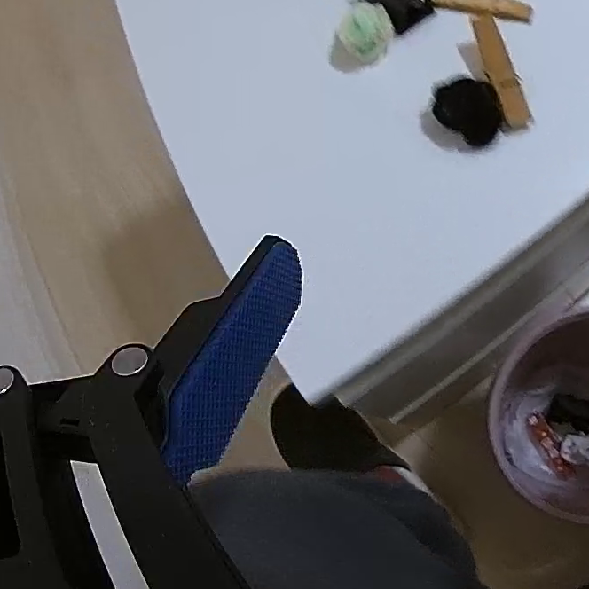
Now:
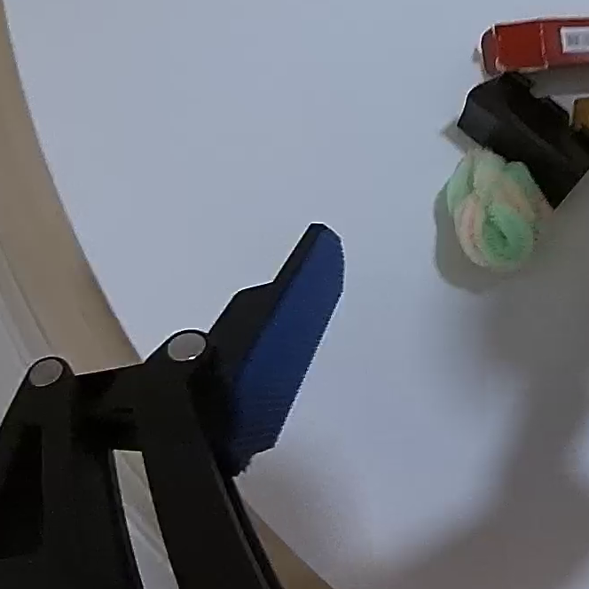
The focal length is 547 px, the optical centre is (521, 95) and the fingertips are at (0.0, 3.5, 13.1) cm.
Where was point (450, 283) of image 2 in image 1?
[333, 67]
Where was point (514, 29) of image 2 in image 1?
out of view
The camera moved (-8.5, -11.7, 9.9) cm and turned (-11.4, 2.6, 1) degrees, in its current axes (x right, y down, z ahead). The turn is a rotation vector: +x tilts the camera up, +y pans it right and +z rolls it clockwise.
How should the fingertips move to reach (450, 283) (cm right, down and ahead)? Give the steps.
In image 1: (333, 67)
Lens distortion: small
With the camera's turn undone = (333, 67) rotated by (11.4, -2.6, -1) degrees = (297, -42)
Parallax in y = -42 − 283 = -325 px
Pixels from centre = -42 − 95 = -137 px
Depth = (focal length × move down − pixels from centre × move ahead) ÷ parallax = (547 × (-11.7) − (-137) × 9.9) ÷ (-325) = (-6399.9 − (-1356.3)) ÷ (-325) = -5043.6 ÷ (-325) = 15.5 cm
Right of the camera ≈ -2.1 cm
Down from the camera ≈ 5.6 cm
Offset = (right, down, depth) − fingertips = (-2.1, 5.6, 15.5) − (0.0, 3.5, 13.1) = (-2.1, 2.1, 2.4) cm
Between the fingers? no
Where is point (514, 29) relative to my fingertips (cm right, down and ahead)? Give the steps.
In image 1: out of view, so can't triangulate
Depth ≈ 17.3 cm
Right of the camera = (x − centre x) × depth ÷ focal length = (514 − 521) × 17.3 ÷ 547 = -0.2 cm
Down from the camera = (y − centre y) × depth ÷ focal length = (29 − 95) × 17.3 ÷ 547 = -2.1 cm
Offset = (right, down, depth) − fingertips = (-0.2, -2.1, 17.3) − (0.0, 3.5, 13.1) = (-0.2, -5.6, 4.2) cm
Between the fingers? no
